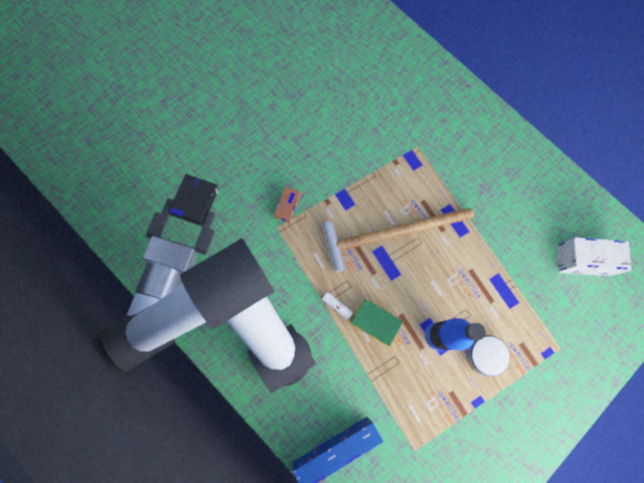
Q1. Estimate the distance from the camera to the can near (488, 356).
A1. 971 mm

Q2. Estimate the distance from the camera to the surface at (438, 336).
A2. 910 mm

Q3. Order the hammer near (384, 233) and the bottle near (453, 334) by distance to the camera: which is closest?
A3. The bottle

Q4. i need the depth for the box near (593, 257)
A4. 992 mm

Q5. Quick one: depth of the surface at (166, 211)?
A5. 913 mm

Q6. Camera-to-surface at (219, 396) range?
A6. 1336 mm

